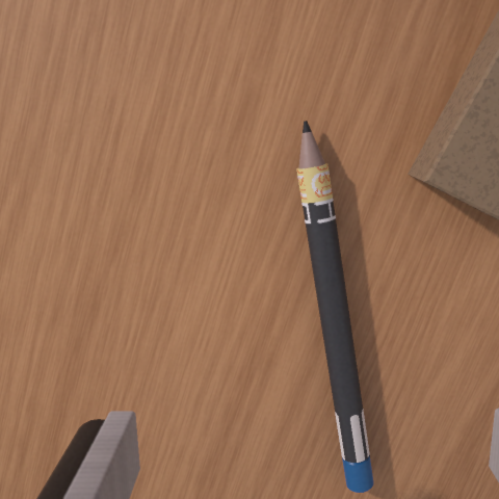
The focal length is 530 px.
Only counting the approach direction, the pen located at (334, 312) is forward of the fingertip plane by 0.06 metres.
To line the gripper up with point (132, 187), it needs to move 0.06 metres left.
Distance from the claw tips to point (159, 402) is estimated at 0.09 metres.
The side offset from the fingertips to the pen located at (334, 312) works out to 0.01 metres right.
